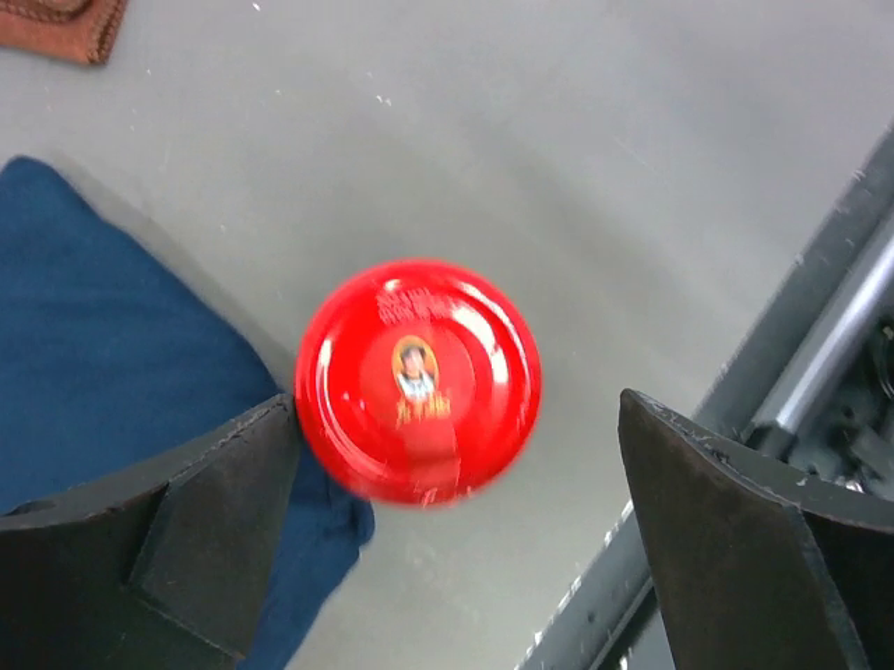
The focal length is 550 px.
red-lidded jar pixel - (416, 380)
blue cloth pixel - (112, 321)
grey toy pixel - Not found
